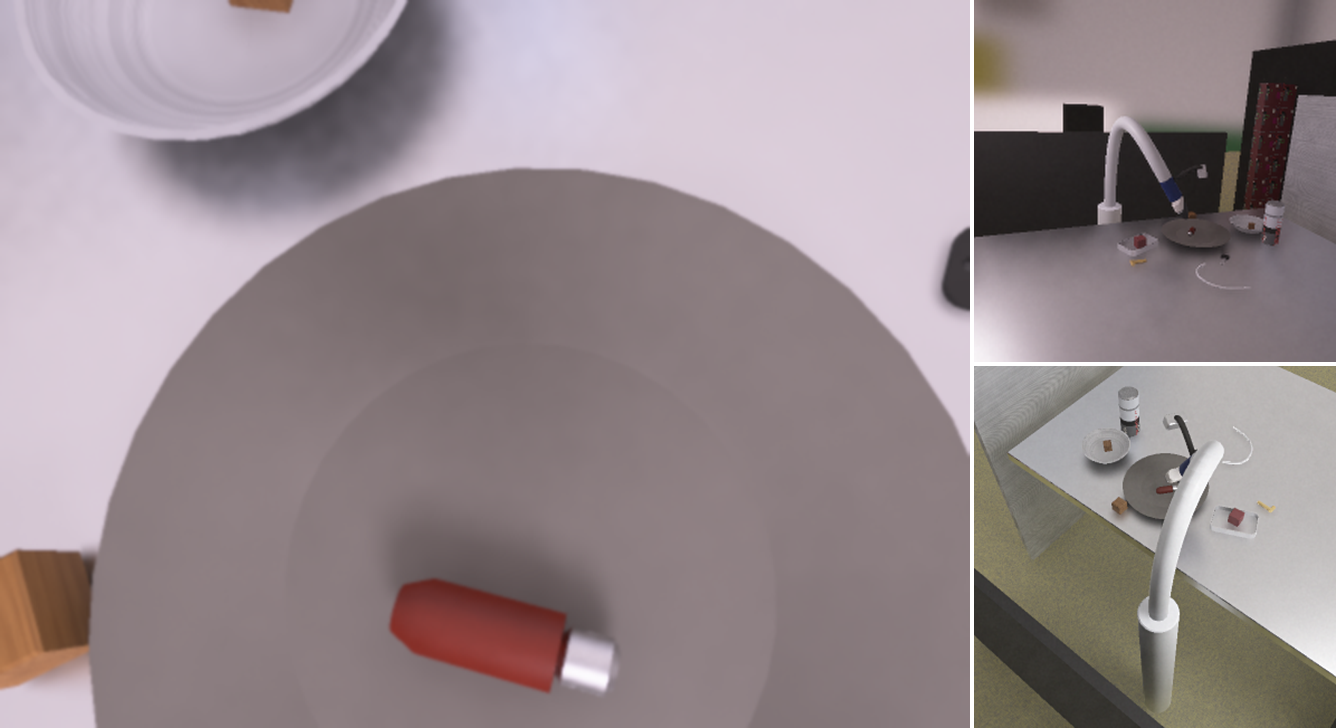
- 3D dist pixel column 956, row 687 to pixel column 314, row 415 (m): 0.167
- the cube at column 41, row 613 depth (from camera) (m): 0.190
- dist the plug at column 502, row 638 to the plate at column 545, row 467 (m): 0.046
